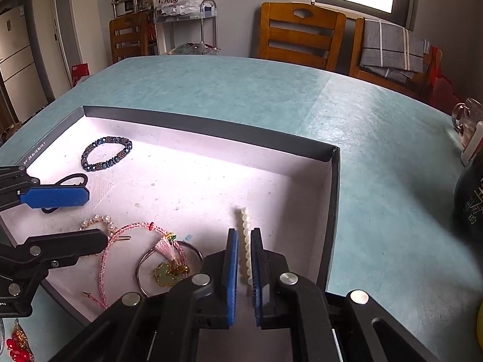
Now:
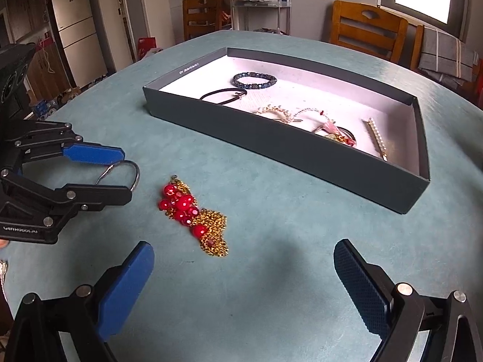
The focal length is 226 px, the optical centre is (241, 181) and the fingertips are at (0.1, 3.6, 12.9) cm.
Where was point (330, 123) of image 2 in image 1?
[163, 242]
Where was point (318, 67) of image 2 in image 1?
[180, 121]
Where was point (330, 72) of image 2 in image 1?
[197, 126]
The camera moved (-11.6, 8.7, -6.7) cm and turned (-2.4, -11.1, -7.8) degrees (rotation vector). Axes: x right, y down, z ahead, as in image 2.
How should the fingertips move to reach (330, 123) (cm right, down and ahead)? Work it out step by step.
Match in image 1: (163, 242)
Lens distortion: too large to triangulate
Depth by eye: about 21.1 cm
Right of the camera: about 9.0 cm
Down from the camera: about -5.9 cm
From the fingertips = (right, down, depth) - fingertips = (9.0, -5.9, 21.1) - (0.1, 3.6, 12.9) = (8.9, -9.5, 8.2) cm
Would the fingertips close on that exact spot? no
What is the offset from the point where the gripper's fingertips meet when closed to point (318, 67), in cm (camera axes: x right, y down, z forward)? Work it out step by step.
Match in image 1: (180, 121)
Lens distortion: too large to triangulate
Depth by eye: about 26.5 cm
Right of the camera: about 10.4 cm
Down from the camera: about -15.6 cm
From the fingertips = (right, down, depth) - fingertips = (10.4, -15.6, 26.5) - (0.1, 3.6, 12.9) = (10.3, -19.2, 13.6) cm
Would the fingertips close on that exact spot? no
